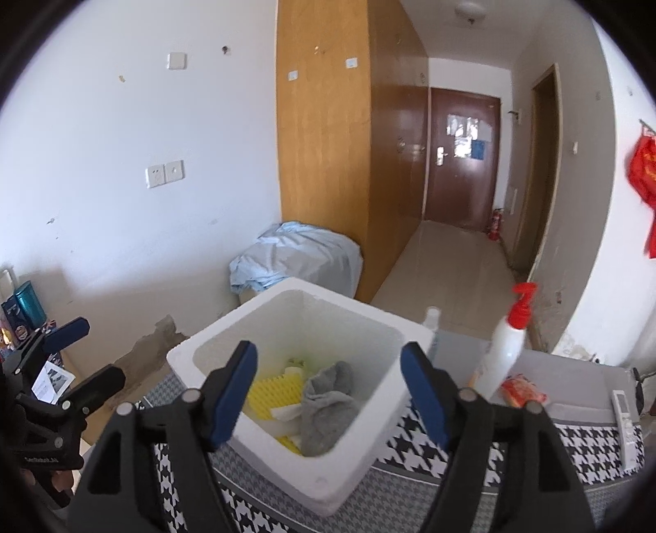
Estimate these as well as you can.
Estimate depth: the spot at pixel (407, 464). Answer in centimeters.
Somewhere near 23.2 centimetres.
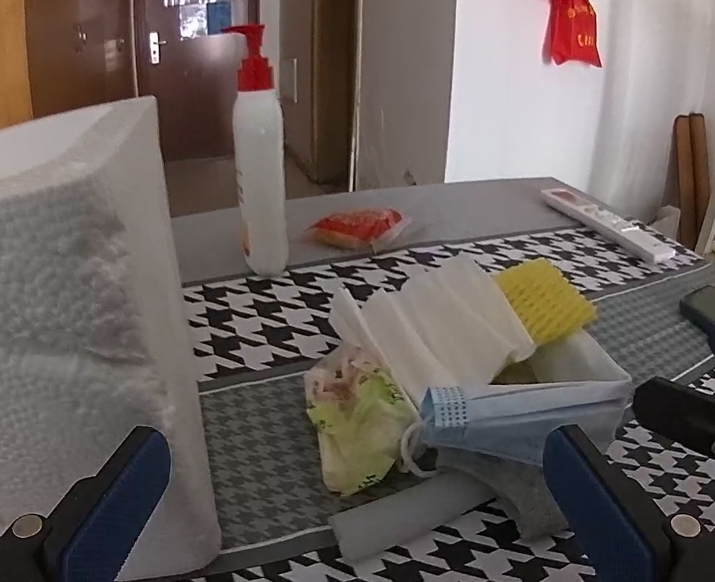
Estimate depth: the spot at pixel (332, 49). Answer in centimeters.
Somewhere near 247.7 centimetres.
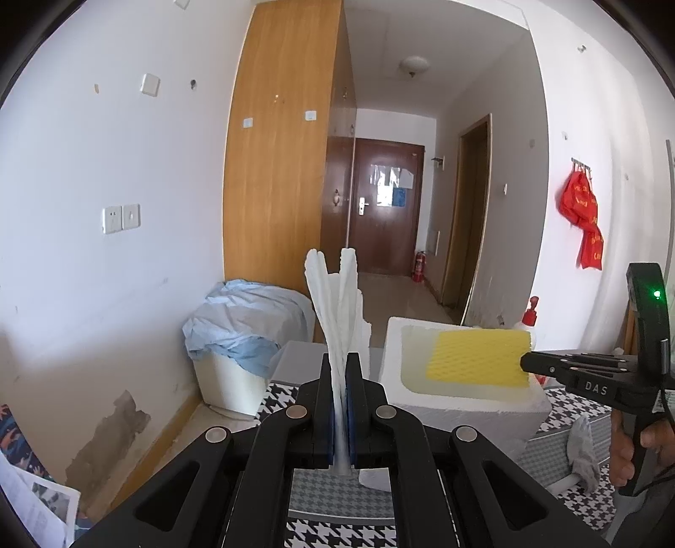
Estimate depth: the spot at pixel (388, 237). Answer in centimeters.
Somewhere near 378.5 centimetres.
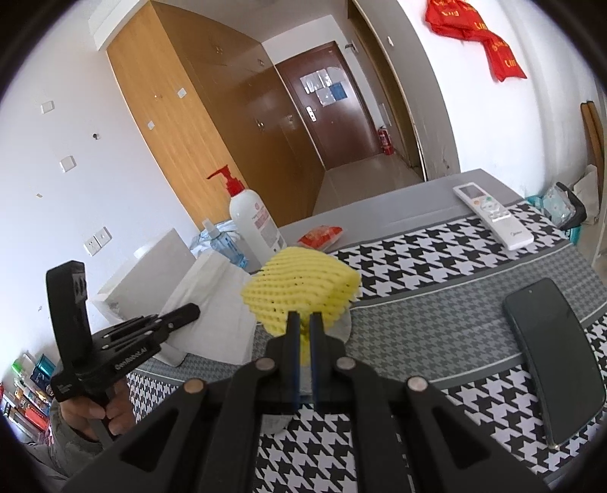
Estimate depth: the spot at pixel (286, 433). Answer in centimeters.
Somewhere near 17.2 centimetres.
